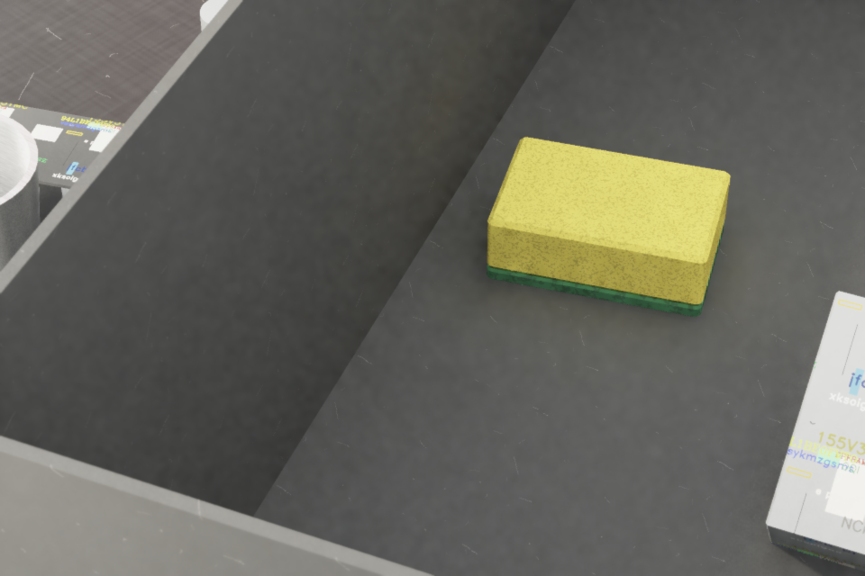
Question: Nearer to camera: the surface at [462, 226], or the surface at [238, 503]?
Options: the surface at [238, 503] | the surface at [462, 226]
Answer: the surface at [238, 503]

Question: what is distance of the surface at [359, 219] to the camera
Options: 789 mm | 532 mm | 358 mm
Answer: 789 mm

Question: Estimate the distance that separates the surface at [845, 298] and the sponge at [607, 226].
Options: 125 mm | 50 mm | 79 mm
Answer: 125 mm

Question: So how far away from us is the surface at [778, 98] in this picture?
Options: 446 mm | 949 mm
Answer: 949 mm

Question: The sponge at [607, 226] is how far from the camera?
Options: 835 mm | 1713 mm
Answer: 835 mm

